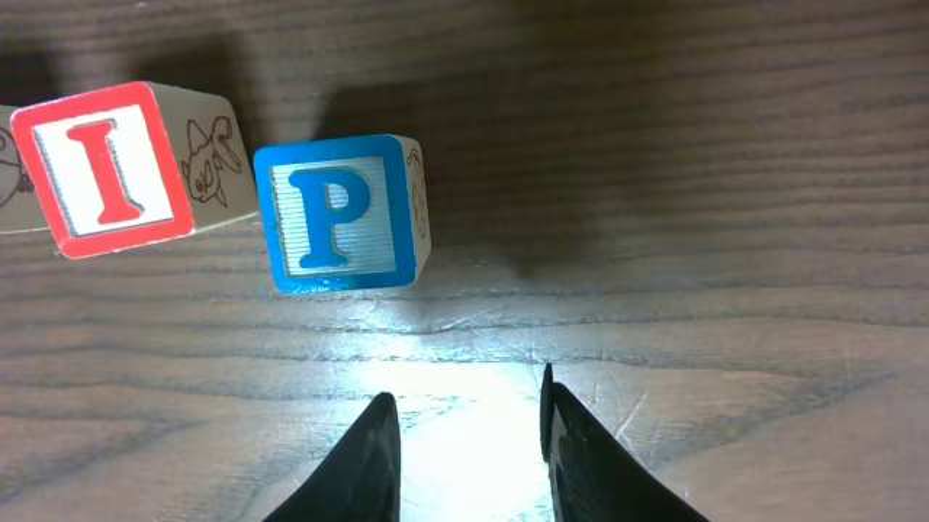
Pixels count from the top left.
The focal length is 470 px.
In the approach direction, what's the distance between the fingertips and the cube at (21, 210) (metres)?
0.030 metres
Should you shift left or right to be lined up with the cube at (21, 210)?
left
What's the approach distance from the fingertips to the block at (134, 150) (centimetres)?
1.9 centimetres
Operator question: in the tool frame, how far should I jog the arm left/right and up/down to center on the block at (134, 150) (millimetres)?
63 millimetres left / 53 millimetres up
